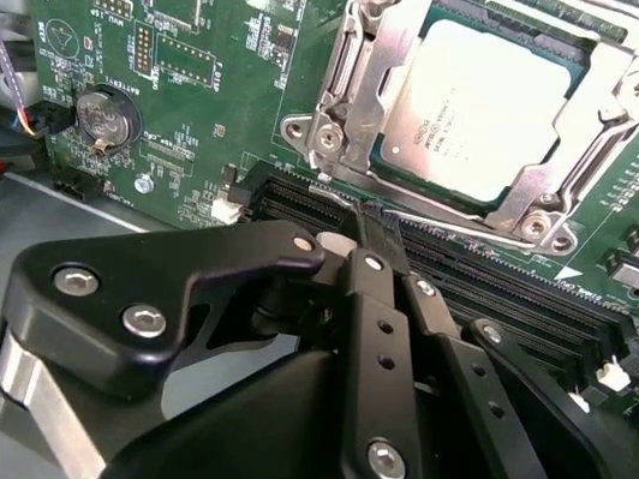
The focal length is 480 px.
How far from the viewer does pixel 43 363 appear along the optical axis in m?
0.071

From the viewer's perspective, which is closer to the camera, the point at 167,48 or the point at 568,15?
the point at 568,15

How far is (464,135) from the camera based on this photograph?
0.439 ft

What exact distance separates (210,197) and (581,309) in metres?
0.140

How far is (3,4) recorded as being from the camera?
0.183 m

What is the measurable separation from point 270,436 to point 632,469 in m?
0.070

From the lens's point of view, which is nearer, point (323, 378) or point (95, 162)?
point (323, 378)

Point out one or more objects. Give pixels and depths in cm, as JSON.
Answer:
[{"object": "cpu", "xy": [481, 97], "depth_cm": 12.7}, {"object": "thin lever", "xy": [463, 228], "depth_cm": 15.6}, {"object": "cover", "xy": [366, 72], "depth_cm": 13.2}]

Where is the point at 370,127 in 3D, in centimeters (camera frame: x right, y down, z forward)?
(1.5, -3.3, 14.1)

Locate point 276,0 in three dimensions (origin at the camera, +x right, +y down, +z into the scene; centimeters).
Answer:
(-1.2, -6.7, 13.5)

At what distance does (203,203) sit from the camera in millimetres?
187

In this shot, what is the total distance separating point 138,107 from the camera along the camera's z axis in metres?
0.170

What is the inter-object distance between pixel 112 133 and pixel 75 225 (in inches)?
1.71

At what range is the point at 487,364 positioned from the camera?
0.098 meters

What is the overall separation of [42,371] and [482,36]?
4.64 inches

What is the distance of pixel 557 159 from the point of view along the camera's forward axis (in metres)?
0.132

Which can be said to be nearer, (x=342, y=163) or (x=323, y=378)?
(x=323, y=378)

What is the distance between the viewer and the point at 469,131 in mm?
133
